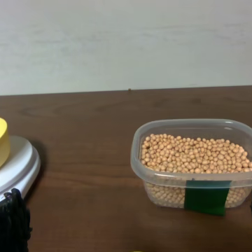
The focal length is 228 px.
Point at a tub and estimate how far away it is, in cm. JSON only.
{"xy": [200, 168], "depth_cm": 27.7}
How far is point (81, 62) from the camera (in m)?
0.590
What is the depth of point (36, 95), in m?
0.640
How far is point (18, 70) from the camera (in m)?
0.613
